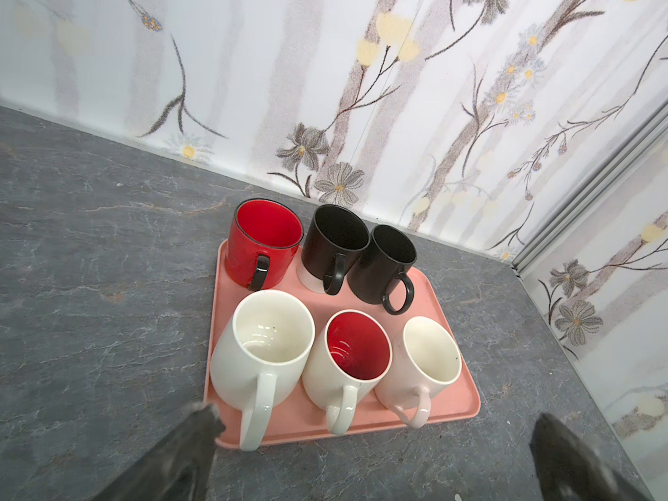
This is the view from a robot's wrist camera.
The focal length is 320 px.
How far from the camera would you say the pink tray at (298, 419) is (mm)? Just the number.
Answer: 349
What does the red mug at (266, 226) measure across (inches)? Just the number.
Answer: 3.1
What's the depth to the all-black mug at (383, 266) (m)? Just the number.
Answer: 0.473
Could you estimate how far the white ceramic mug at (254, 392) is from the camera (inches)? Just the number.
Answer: 11.4
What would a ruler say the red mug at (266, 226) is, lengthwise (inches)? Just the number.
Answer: 4.5
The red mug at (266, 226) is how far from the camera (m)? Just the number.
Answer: 0.445
